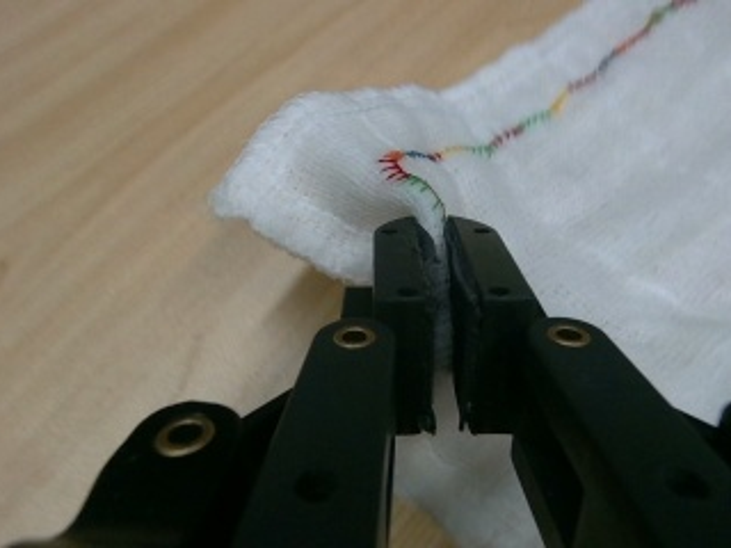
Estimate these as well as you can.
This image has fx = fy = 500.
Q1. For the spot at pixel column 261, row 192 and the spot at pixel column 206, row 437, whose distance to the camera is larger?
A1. the spot at pixel column 261, row 192

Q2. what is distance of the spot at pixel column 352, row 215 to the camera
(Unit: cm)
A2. ~12.3 cm

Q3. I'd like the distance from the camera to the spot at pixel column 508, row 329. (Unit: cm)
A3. ~8.1 cm

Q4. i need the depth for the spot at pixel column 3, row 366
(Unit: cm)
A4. ~13.6 cm

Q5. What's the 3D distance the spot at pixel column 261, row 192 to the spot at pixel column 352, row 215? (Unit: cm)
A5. ~2.2 cm

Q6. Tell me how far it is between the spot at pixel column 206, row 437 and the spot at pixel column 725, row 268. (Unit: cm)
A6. ~14.5 cm

